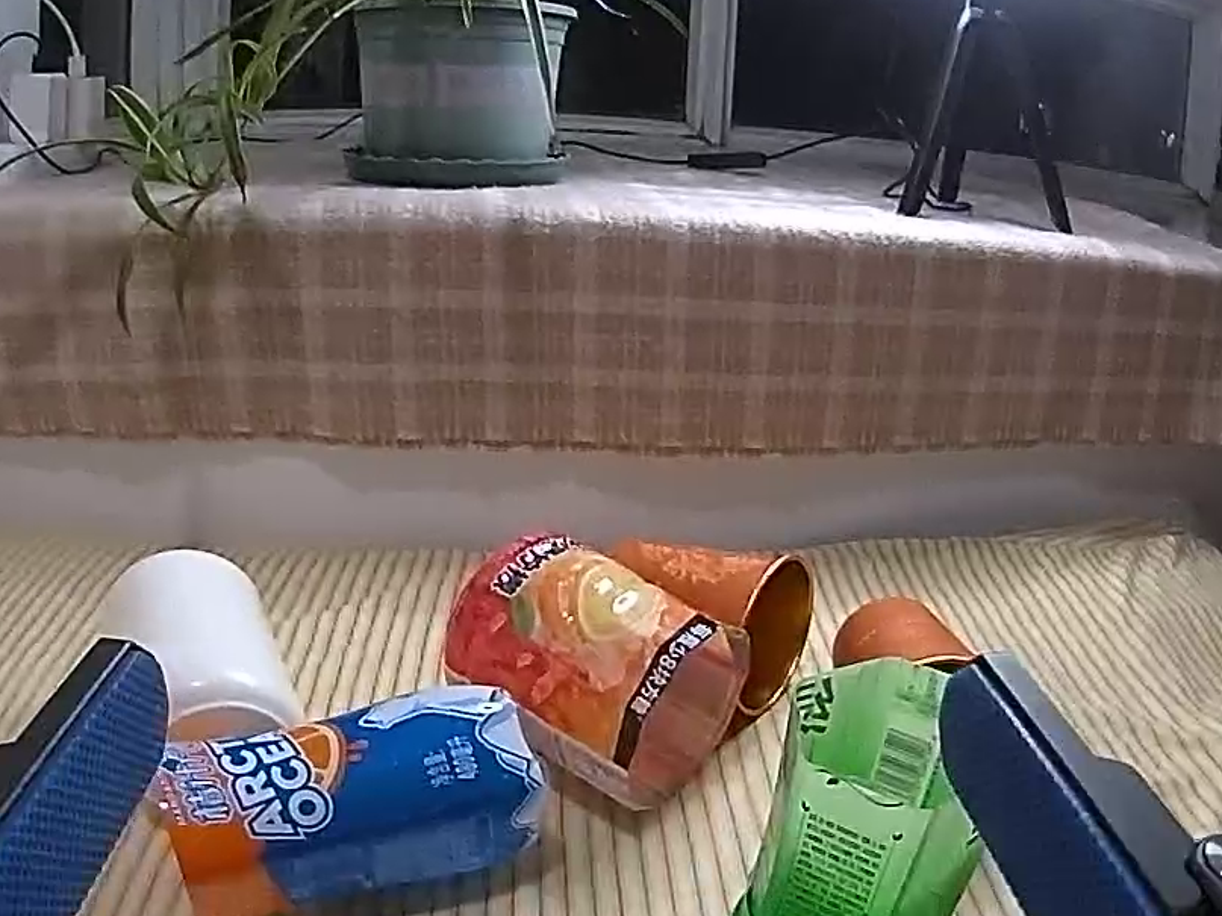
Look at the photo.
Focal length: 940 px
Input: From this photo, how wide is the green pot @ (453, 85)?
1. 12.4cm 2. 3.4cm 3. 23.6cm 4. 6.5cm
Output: 1.
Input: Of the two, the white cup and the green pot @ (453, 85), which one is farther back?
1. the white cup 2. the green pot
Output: 2.
